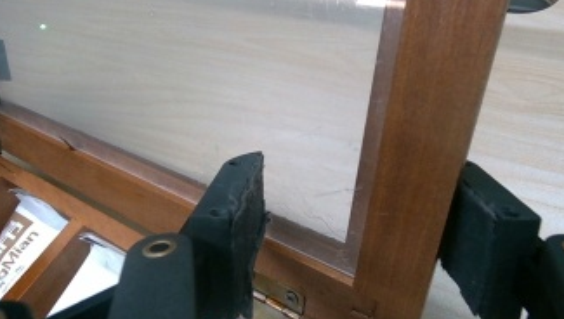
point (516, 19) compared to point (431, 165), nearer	Point (431, 165)
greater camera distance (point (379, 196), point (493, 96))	Point (493, 96)
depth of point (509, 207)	67 mm
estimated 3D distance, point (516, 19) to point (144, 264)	254 mm
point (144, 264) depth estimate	65 mm
